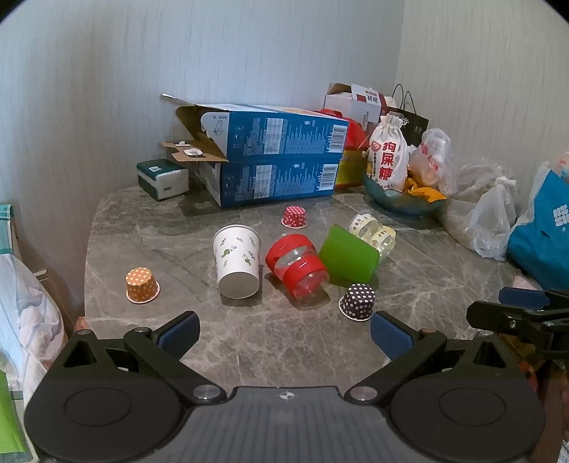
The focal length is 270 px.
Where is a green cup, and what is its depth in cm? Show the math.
Location: (348, 258)
Opposite edges: (322, 245), (374, 270)
Apparent span = √((374 − 322)² + (270 − 245)²) = 58 px
Real span ≈ 8.3 cm
Distance = focal length × real span / apparent span = 270 × 8.3 / 58 = 38.6 cm
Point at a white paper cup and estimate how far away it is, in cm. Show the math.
Location: (235, 243)
Opposite edges: (236, 224), (236, 298)
Apparent span = 298 − 224 = 74 px
Real span ≈ 9.9 cm
Distance = focal length × real span / apparent span = 270 × 9.9 / 74 = 36.1 cm
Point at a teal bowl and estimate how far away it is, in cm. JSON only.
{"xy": [395, 201], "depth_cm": 58.4}
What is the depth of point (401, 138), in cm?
56.0
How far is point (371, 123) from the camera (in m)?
0.815
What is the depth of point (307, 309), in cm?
33.6
